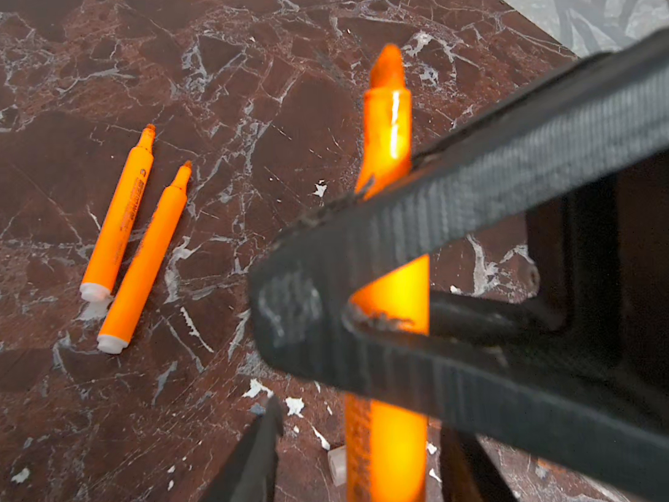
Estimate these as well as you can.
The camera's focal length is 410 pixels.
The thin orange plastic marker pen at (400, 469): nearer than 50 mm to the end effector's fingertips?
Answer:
Yes
